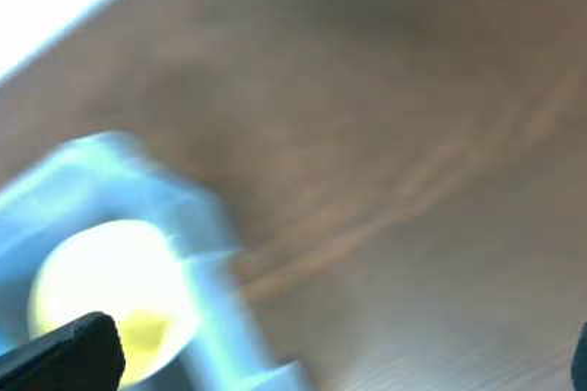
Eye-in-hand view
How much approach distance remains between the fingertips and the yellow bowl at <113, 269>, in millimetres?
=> 225 mm
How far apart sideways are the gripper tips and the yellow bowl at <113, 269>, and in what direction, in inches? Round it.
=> left by 7 in
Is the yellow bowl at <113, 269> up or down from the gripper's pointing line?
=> down
